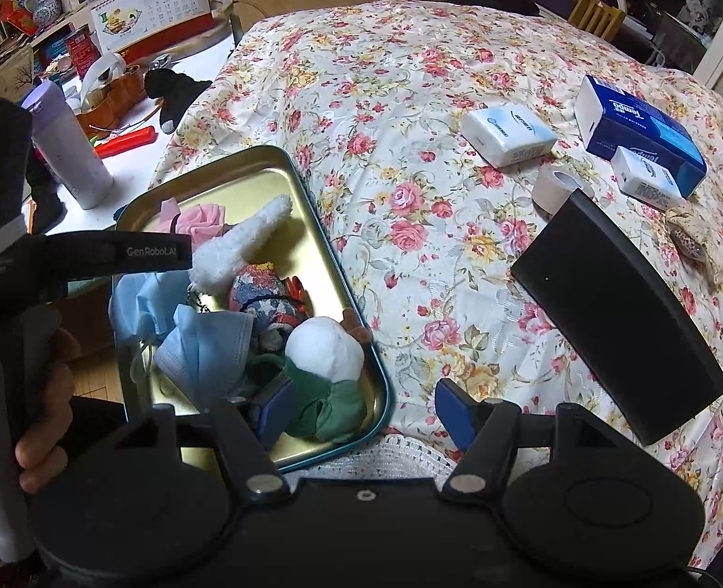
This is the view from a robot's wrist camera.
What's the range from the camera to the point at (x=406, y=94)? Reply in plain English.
The point at (x=406, y=94) appears at a camera distance of 29.3 cm.
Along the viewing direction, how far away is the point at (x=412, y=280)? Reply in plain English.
From the lens, the point at (x=412, y=280) is about 22.6 cm away.
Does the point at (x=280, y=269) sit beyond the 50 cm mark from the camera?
no
